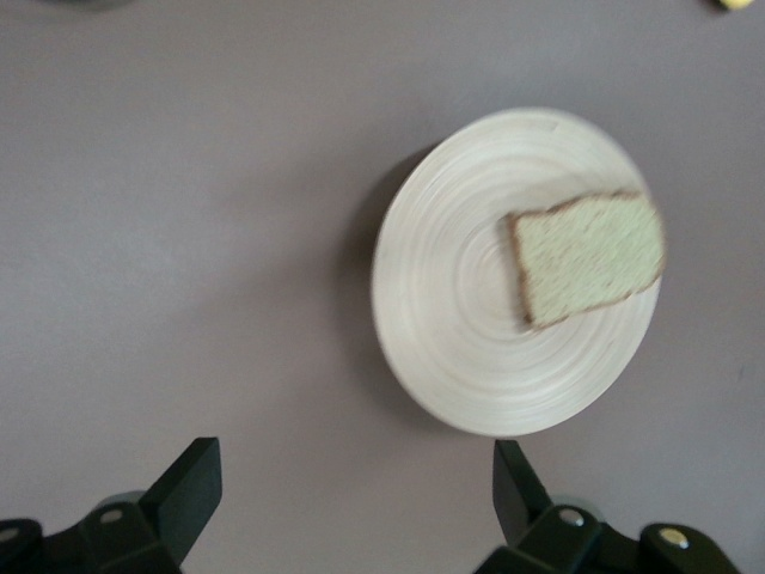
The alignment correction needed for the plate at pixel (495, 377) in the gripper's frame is 118mm right and 48mm down.
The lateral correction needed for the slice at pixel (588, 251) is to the right.
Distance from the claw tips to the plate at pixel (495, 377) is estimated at 319mm.
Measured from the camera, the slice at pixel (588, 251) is 445mm away.
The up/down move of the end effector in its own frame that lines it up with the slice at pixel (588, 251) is 76mm up.
